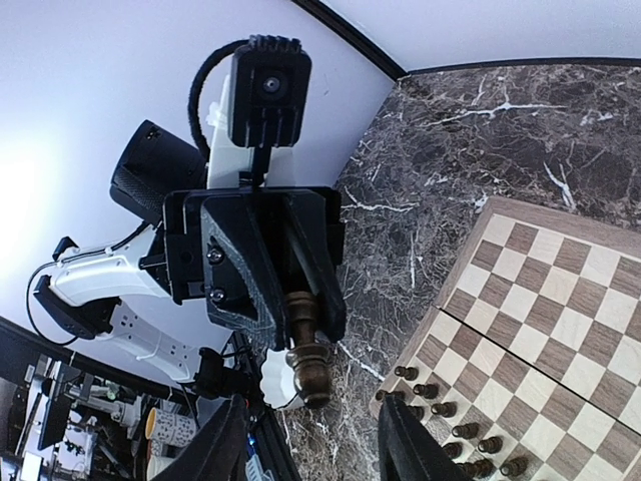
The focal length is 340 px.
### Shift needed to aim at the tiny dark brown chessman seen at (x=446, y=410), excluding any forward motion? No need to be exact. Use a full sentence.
In the wrist camera view, aligning the jaws with the tiny dark brown chessman seen at (x=446, y=410) takes a move of 12 centimetres to the right and 17 centimetres down.

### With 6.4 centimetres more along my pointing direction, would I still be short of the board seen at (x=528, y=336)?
yes

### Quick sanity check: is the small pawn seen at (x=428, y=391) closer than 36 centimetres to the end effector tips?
yes

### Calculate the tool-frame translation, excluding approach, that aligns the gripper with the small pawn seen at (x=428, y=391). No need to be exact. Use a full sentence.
It's 11 centimetres to the right and 18 centimetres down in the gripper's frame.

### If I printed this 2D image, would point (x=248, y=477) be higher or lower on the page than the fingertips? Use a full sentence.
Point (x=248, y=477) is lower in the 2D image.

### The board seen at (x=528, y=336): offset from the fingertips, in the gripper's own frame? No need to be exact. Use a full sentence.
Move the gripper 19 centimetres to the right, 10 centimetres down and 13 centimetres forward.

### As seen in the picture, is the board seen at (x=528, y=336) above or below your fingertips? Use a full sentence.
The board seen at (x=528, y=336) appears above the fingertips in the picture.

